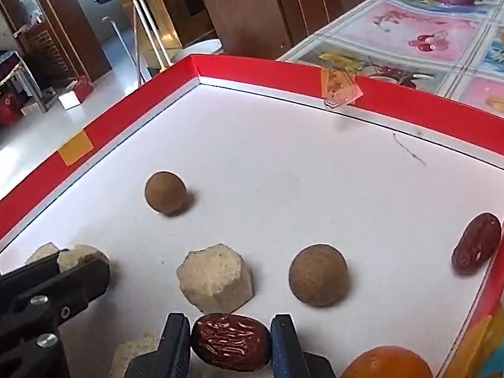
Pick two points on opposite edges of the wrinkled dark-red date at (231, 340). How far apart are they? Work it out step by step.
Actual span: about 1.8 cm
Endpoints: (227, 369), (235, 315)
Span in pixels = sqrt((235 - 227)^2 + (369 - 315)^2) = 55 px
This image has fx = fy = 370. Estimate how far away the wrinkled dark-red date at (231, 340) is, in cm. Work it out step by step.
Depth = focal length * actual span / span in pixels = 370 * 1.8 / 55 = 12.1 cm
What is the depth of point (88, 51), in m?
3.14
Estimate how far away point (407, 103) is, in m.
0.18
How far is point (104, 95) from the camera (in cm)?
283.6
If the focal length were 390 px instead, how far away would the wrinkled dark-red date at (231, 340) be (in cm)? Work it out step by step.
Depth = focal length * actual span / span in pixels = 390 * 1.8 / 55 = 12.8 cm
